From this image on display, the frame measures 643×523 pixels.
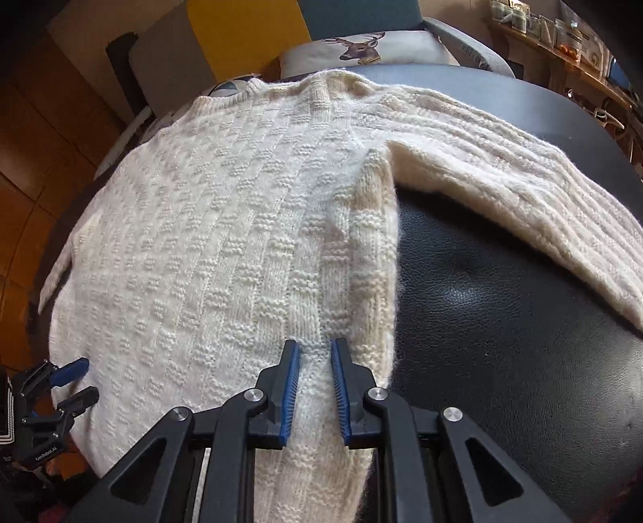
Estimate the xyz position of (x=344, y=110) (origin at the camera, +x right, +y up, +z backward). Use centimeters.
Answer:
(2.7, 15.8, -18.8)

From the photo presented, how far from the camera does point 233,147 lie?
0.213 m

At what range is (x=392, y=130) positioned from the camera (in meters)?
0.160

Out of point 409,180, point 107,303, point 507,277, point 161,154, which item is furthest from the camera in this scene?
point 161,154

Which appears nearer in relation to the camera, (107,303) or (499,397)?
(499,397)

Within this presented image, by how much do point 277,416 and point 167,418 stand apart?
0.123ft

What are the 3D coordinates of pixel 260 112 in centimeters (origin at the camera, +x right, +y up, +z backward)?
(-6.3, 19.1, -22.8)

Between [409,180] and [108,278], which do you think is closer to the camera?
[409,180]

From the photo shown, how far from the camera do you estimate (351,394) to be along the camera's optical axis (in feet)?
0.262

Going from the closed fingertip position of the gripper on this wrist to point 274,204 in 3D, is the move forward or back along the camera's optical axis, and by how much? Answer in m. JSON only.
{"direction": "forward", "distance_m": 0.031}

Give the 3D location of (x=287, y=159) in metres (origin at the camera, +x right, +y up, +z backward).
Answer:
(-0.023, 0.096, -0.178)

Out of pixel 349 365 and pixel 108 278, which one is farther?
pixel 108 278

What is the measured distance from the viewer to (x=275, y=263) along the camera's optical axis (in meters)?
0.142

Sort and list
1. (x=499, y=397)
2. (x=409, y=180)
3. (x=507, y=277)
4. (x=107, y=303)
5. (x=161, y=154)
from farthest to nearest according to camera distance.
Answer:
(x=161, y=154)
(x=107, y=303)
(x=409, y=180)
(x=507, y=277)
(x=499, y=397)

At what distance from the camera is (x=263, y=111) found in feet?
0.747

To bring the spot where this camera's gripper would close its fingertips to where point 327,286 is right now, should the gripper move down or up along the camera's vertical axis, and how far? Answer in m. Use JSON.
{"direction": "up", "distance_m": 0.034}

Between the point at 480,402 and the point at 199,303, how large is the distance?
177 mm

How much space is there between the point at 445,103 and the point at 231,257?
0.229 metres

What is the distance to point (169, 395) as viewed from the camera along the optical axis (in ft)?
0.420

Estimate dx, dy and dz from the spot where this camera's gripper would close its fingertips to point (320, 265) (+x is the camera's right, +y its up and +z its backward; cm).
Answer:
(0.2, 4.5, -0.3)

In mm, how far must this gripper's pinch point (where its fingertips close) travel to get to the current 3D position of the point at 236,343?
45

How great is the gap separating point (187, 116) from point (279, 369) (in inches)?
15.28

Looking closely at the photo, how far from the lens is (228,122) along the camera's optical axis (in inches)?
9.42

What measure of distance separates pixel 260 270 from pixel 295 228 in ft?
0.109

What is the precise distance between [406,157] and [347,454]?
17.0 centimetres

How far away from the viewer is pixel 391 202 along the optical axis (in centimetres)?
13.2

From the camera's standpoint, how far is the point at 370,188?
0.129 metres
